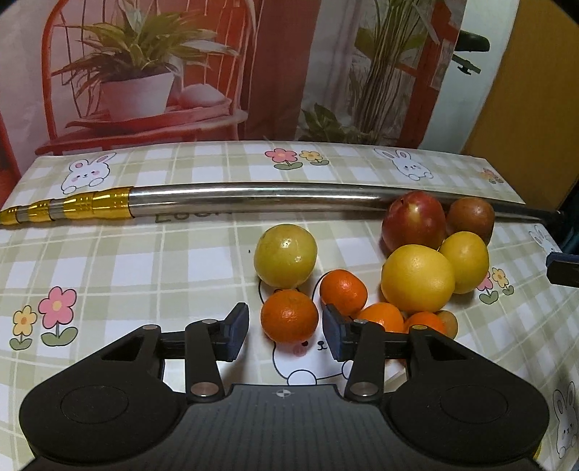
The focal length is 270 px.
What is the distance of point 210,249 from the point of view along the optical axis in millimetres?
211

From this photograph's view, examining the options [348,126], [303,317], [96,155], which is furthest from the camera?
[348,126]

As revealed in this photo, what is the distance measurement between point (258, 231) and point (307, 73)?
1.274 ft

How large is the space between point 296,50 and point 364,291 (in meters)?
0.45

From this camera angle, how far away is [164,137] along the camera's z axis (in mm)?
454

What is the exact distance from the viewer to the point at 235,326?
4.31 inches

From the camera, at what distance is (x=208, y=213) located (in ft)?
0.77

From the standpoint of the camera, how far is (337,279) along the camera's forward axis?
0.579ft

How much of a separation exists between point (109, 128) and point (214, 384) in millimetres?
520

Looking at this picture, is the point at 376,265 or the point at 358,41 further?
the point at 358,41

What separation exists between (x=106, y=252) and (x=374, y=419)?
22.4cm

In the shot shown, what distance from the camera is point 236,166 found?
0.29 m

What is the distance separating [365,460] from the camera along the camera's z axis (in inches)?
1.46

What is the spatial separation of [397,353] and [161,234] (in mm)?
198

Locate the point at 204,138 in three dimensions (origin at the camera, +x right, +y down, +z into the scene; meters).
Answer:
(-0.158, -0.208, 0.487)

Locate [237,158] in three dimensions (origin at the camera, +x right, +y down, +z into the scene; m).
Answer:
(-0.056, -0.102, 0.307)

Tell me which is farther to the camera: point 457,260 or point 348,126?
point 348,126

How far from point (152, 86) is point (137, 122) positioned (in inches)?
3.03

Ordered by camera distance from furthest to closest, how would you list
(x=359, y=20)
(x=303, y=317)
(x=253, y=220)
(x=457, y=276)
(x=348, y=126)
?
(x=348, y=126) → (x=359, y=20) → (x=253, y=220) → (x=457, y=276) → (x=303, y=317)

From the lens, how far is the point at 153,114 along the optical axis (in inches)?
16.23

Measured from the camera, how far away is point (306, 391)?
2.38 inches

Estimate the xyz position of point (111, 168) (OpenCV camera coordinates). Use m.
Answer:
(-0.209, -0.092, 0.268)

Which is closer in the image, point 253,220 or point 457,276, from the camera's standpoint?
point 457,276
